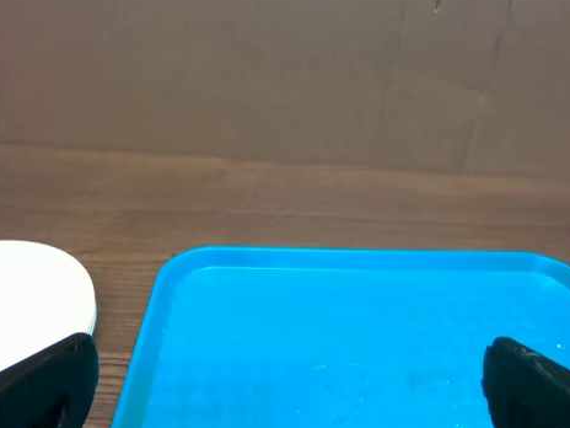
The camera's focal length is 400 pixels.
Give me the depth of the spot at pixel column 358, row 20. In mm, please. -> 526 millimeters
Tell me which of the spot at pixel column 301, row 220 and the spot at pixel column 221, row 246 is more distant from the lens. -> The spot at pixel column 301, row 220
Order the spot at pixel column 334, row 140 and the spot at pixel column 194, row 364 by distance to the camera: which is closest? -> The spot at pixel column 194, row 364
